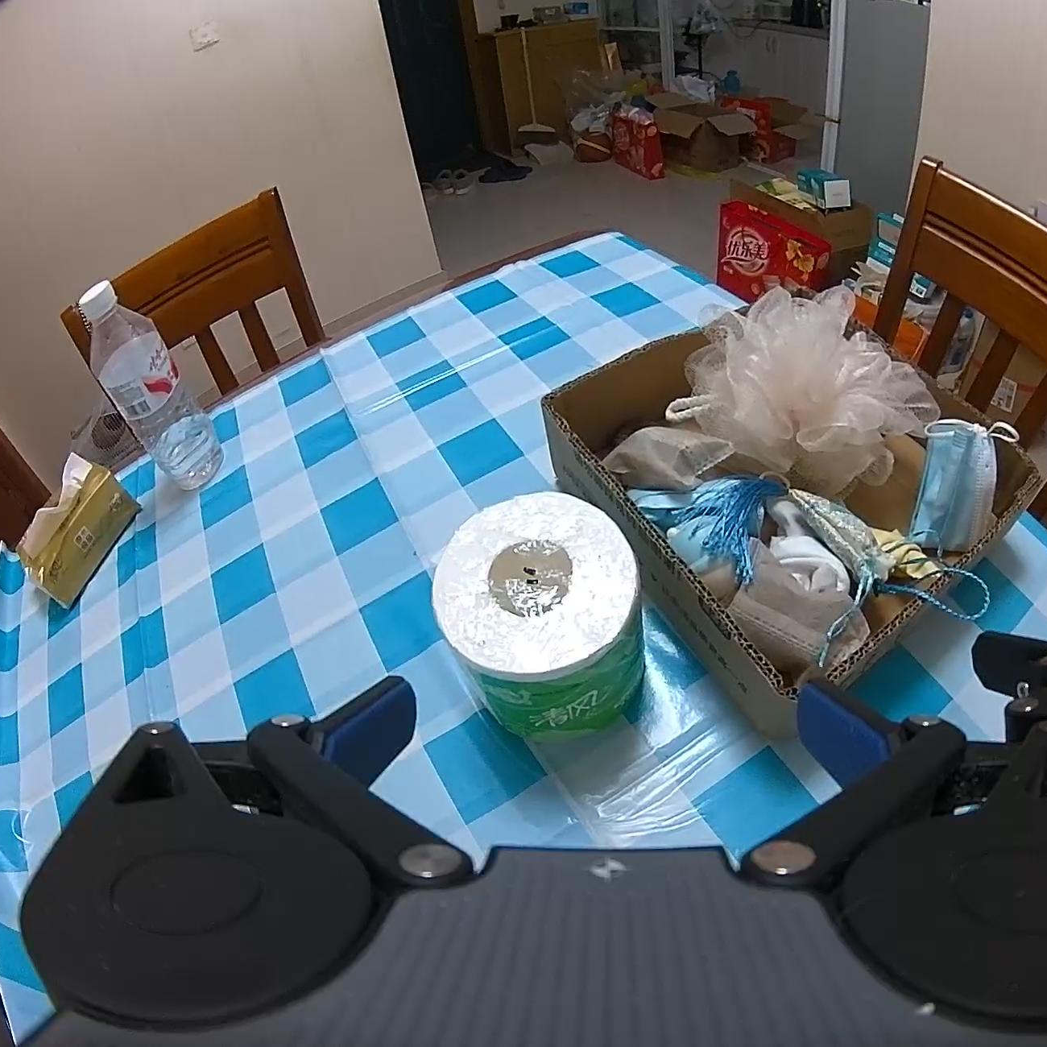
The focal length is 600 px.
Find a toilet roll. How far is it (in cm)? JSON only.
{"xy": [535, 583], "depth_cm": 27.6}
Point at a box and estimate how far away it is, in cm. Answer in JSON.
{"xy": [701, 136], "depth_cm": 257.7}
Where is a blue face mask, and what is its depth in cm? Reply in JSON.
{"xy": [960, 474], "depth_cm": 33.7}
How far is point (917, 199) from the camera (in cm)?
60.5
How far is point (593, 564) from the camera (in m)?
0.28
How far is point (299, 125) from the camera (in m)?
1.38
